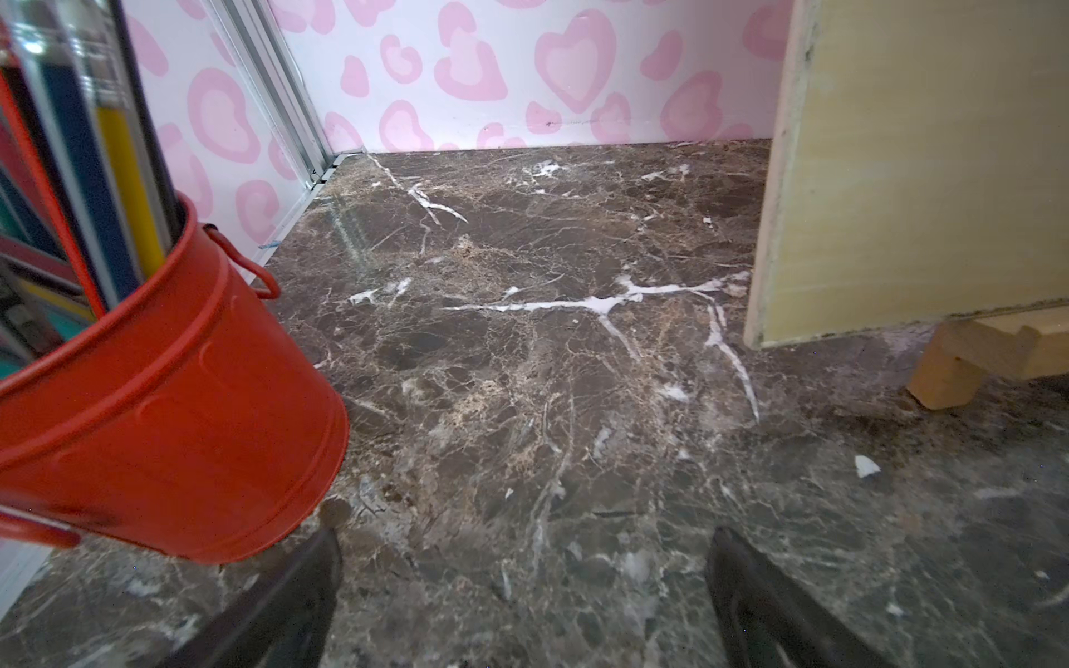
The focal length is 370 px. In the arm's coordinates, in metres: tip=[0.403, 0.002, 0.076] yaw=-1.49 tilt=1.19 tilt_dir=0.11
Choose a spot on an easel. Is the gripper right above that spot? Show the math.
Easel: at (963, 344)
Going straight down, the gripper lands at: (534, 593)
Error right in the picture ≈ 0.177 m
Error up in the picture ≈ 0.072 m
Picture right, in the arm's axes = (cos(yaw), sin(yaw)) = (cos(-1.49), sin(-1.49)) = (0.081, -0.997)
Picture up, in the arm's axes = (-sin(yaw), cos(yaw)) = (0.997, 0.081)
Move = error right · picture right + error up · picture up = 0.177 · (0.081, -0.997) + 0.072 · (0.997, 0.081) = (0.086, -0.171) m
New position = tip + move = (0.403, 0.002) + (0.086, -0.171) = (0.489, -0.169) m
Distance to move = √(0.086² + (-0.171)²) = 0.191 m
Lined up (within 0.02 m)? 0.191 ≥ 0.02, so no
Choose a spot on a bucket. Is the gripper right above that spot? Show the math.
Bucket: at (176, 427)
Going straight down, the gripper lands at: (534, 593)
Error right in the picture ≈ -0.106 m
Error up in the picture ≈ 0.030 m
Picture right, in the arm's axes = (cos(yaw), sin(yaw)) = (cos(-1.49), sin(-1.49)) = (0.081, -0.997)
Picture up, in the arm's axes = (-sin(yaw), cos(yaw)) = (0.997, 0.081)
Move = error right · picture right + error up · picture up = -0.106 · (0.081, -0.997) + 0.030 · (0.997, 0.081) = (0.021, 0.108) m
New position = tip + move = (0.403, 0.002) + (0.021, 0.108) = (0.424, 0.110) m
Distance to move = √(0.021² + 0.108²) = 0.110 m
Lined up (within 0.02 m)? 0.110 ≥ 0.02, so no
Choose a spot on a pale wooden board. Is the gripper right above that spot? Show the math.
Pale wooden board: at (915, 219)
Going straight down, the gripper lands at: (534, 593)
Error right in the picture ≈ 0.136 m
Error up in the picture ≈ 0.086 m
Picture right, in the arm's axes = (cos(yaw), sin(yaw)) = (cos(-1.49), sin(-1.49)) = (0.081, -0.997)
Picture up, in the arm's axes = (-sin(yaw), cos(yaw)) = (0.997, 0.081)
Move = error right · picture right + error up · picture up = 0.136 · (0.081, -0.997) + 0.086 · (0.997, 0.081) = (0.097, -0.129) m
New position = tip + move = (0.403, 0.002) + (0.097, -0.129) = (0.500, -0.127) m
Distance to move = √(0.097² + (-0.129)²) = 0.161 m
Lined up (within 0.02 m)? 0.161 ≥ 0.02, so no
